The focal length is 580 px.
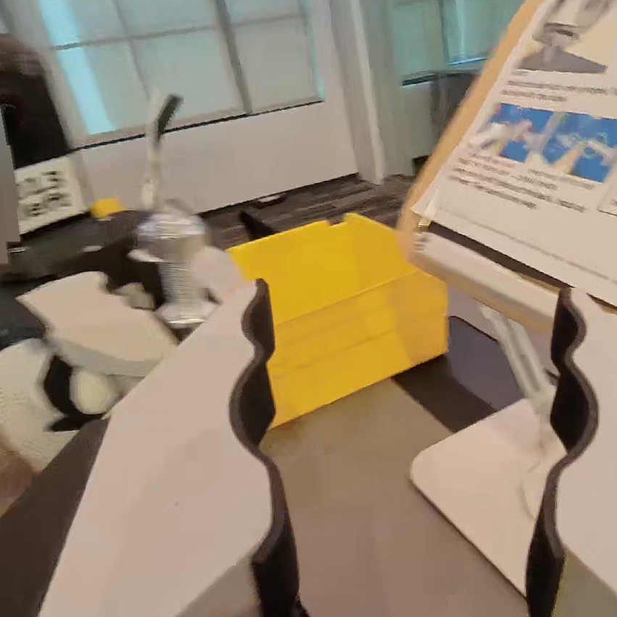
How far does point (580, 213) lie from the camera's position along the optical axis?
28.6 centimetres

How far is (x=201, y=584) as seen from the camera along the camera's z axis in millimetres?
68

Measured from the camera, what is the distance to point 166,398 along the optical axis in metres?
0.099

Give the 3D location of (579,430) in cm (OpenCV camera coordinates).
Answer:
(4.5, 2.0, 8.8)

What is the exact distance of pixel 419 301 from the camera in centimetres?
52.7

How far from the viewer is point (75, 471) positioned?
3.43 inches

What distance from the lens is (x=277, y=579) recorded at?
73 millimetres

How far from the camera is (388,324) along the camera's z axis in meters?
0.523

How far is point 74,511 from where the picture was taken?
8.0cm

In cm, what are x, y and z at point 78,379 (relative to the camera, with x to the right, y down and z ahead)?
(-8.8, 3.0, 25.2)

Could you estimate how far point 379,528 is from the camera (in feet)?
1.274
